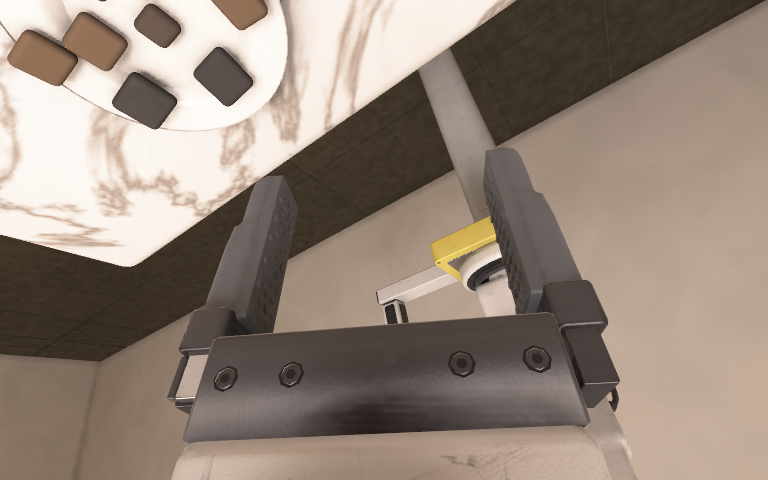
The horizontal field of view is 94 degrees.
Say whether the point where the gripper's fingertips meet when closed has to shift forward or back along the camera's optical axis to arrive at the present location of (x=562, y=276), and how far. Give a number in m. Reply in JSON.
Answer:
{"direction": "back", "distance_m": 0.045}

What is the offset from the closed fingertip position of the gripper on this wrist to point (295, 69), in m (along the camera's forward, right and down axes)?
(0.185, -0.077, -0.126)

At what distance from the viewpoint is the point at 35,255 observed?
191.9 centimetres

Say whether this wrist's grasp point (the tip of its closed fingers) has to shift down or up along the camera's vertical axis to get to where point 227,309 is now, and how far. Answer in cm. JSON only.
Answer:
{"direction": "down", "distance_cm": 3.8}

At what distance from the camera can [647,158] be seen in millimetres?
1437

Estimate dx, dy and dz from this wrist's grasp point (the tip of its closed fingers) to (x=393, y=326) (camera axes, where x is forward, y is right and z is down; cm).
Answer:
(-5.7, 0.2, 3.8)

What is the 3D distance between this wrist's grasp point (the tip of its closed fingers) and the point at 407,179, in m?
1.838

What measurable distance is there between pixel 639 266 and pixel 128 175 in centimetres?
154.1

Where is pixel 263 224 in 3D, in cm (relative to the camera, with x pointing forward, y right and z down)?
(11.1, -3.7, -0.5)

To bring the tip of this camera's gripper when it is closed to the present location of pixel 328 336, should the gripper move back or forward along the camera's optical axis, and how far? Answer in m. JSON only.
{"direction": "back", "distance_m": 0.057}

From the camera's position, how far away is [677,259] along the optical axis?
127.2cm

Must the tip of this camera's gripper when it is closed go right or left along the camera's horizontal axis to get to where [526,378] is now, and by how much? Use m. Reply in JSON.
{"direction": "right", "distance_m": 0.024}

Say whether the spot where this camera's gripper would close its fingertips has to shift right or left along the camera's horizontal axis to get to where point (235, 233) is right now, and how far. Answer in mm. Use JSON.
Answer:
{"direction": "left", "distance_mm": 45}

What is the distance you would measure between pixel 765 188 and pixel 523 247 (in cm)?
167.6

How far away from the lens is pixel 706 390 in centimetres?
112.0

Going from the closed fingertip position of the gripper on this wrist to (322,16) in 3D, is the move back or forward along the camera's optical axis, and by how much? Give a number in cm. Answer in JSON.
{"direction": "forward", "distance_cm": 15.2}

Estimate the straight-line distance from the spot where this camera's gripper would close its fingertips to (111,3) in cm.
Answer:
25.8

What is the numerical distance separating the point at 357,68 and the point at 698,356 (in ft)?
4.671

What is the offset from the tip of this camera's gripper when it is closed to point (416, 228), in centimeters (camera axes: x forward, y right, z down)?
(180.9, 17.4, -4.0)

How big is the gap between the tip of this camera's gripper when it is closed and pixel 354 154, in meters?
1.632
